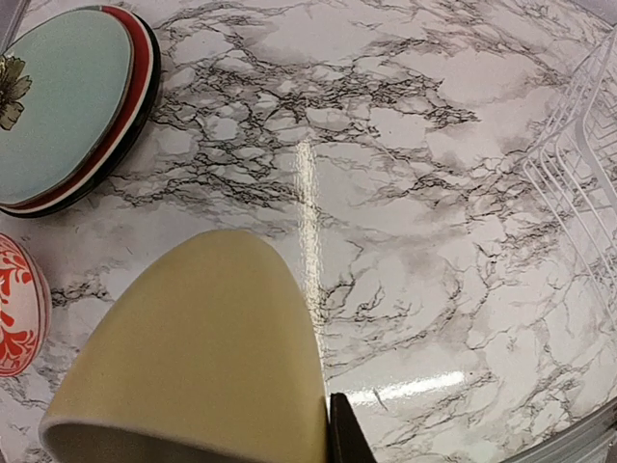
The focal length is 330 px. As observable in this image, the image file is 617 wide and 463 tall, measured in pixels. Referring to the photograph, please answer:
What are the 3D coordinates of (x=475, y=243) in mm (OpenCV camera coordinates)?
(152, 5, 283)

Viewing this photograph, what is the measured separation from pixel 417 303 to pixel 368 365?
0.222 ft

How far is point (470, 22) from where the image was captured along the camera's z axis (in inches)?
12.45

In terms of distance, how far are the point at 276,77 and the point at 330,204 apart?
12.8 centimetres

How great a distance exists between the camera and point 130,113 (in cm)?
21.2

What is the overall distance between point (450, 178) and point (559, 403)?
31.0cm

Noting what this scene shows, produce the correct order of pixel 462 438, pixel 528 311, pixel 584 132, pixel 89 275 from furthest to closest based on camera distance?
pixel 584 132 → pixel 528 311 → pixel 462 438 → pixel 89 275

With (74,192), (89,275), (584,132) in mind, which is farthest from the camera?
(584,132)

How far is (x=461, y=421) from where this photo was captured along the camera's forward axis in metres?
0.264

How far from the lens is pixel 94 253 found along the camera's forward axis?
23.4cm

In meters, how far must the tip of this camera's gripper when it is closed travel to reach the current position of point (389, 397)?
0.197

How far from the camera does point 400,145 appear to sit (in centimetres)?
28.1

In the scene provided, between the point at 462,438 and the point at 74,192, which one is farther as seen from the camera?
the point at 462,438

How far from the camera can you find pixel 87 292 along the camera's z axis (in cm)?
23.0

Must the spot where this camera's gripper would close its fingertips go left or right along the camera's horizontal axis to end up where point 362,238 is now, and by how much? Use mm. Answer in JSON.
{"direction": "right", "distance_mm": 39}

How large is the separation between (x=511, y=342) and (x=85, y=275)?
1.340 feet

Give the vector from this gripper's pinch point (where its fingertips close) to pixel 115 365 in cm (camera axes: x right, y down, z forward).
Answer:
(-4.1, -2.7, -3.9)

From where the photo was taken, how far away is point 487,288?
28.0cm

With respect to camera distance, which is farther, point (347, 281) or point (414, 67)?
point (414, 67)

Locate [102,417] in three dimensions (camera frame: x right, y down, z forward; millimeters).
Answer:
(-38, 32, 44)

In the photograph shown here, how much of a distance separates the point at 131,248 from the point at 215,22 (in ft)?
0.764

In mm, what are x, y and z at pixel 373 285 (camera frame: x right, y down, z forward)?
(49, 40, 265)

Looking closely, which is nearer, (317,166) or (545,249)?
(317,166)

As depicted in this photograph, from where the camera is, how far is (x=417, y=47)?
297 millimetres

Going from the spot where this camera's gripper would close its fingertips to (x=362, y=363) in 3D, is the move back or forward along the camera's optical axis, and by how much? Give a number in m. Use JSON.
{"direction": "forward", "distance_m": 0.164}

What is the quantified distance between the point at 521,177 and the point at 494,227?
0.240ft

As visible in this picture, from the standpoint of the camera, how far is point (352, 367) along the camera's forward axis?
0.255 meters
